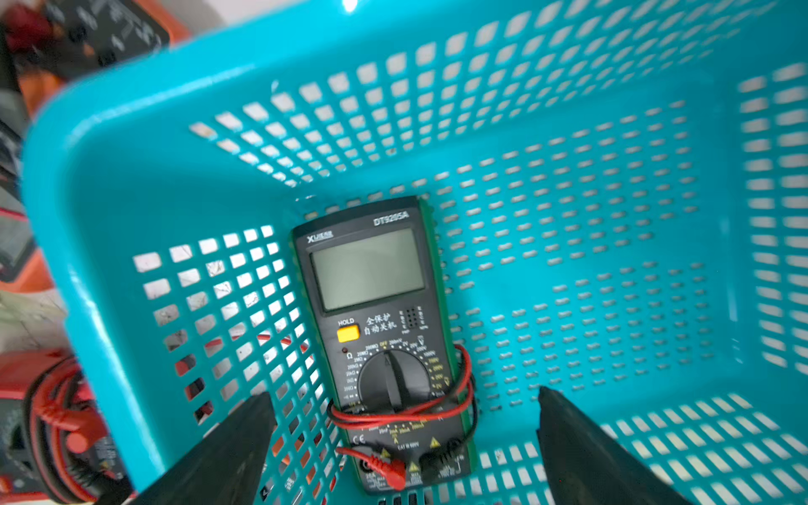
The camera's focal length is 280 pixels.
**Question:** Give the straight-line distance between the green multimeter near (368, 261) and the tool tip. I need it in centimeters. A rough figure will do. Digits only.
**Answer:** 8

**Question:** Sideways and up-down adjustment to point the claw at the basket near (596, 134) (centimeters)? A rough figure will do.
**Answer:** 12 to the right and 7 up

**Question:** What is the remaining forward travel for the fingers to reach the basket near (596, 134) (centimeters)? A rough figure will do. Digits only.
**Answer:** 12

